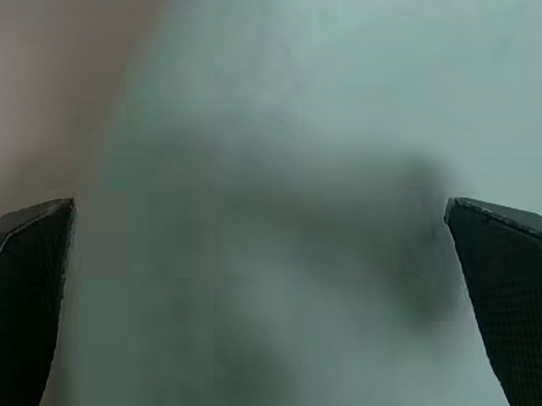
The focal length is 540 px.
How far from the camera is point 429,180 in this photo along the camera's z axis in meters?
0.113

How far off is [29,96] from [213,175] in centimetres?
4.0

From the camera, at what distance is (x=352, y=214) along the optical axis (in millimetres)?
108

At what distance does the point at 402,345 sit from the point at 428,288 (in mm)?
12

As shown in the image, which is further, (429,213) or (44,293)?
(429,213)

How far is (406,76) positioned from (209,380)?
7.3 cm

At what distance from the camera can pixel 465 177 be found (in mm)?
115

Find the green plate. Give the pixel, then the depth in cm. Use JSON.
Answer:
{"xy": [391, 115], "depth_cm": 11.3}

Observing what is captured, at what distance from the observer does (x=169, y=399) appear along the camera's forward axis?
95 millimetres

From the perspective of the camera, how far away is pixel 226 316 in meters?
0.101

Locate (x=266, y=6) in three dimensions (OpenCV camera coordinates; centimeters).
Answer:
(-0.1, -4.0, 10.7)

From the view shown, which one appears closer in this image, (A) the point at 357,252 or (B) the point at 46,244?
(B) the point at 46,244

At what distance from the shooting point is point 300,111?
0.108 m

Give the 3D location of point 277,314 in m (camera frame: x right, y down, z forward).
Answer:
(0.001, 0.021, 0.103)

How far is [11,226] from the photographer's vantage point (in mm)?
74

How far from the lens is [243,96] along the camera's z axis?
0.104 m
